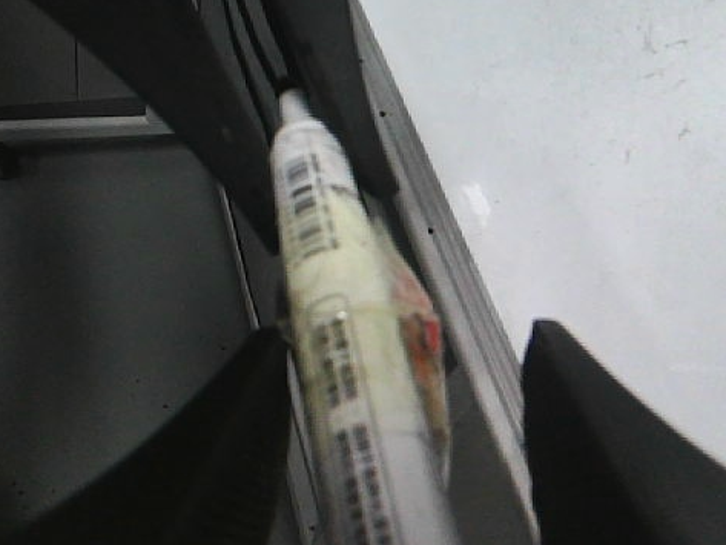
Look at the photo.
**Question:** How much should the hand move up or down, in its own frame, to line up with the marker seen at column 339, row 330?
**Answer:** Up 0.8 in

**Question:** Does the end effector have to travel left to line up with the marker seen at column 339, row 330? (Y/N)
**Answer:** Y

